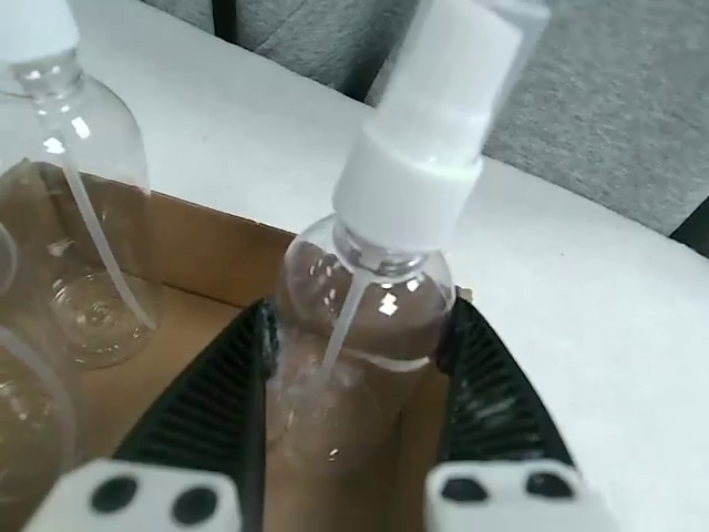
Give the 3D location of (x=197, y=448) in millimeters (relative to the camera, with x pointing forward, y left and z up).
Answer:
(84, 28, -31)

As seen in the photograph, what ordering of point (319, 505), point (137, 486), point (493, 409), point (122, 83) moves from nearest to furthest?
point (137, 486) < point (493, 409) < point (319, 505) < point (122, 83)

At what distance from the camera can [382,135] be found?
0.085 metres

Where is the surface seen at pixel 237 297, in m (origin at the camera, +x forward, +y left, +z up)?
(0.212, 0.054, -0.013)

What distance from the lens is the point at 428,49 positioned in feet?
0.250

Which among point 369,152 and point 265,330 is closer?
point 369,152

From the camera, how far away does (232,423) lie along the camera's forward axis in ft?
0.301

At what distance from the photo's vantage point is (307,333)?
0.401 feet

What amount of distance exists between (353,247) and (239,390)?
0.037 m

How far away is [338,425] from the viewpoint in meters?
0.155

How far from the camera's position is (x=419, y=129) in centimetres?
8.2

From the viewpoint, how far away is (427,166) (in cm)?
8.5

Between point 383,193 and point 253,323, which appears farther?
point 253,323

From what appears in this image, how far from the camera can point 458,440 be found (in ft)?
0.295

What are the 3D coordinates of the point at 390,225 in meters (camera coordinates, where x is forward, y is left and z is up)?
(0.093, -0.005, 0.008)

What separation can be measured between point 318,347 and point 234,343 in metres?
0.021

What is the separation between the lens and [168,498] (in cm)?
6.8

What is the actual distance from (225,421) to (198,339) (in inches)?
4.79

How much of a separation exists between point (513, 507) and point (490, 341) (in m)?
0.052

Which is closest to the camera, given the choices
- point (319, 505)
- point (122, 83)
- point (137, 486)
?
point (137, 486)

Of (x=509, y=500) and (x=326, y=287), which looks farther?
(x=326, y=287)

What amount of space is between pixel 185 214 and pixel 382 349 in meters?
0.098

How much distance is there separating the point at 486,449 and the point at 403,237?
0.134 feet
